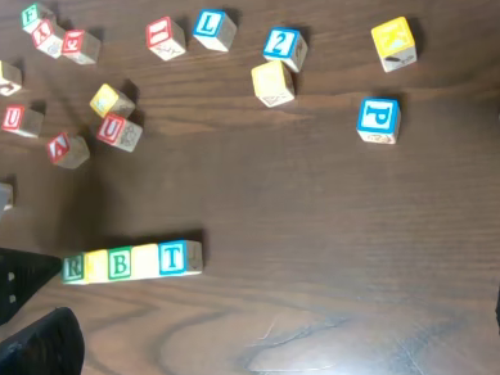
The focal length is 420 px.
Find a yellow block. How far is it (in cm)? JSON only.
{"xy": [393, 39], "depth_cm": 35.2}
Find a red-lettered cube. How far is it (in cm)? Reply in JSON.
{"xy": [22, 120], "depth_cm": 50.2}
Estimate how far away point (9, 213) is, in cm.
51.4
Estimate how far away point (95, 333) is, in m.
0.431
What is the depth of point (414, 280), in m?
0.334
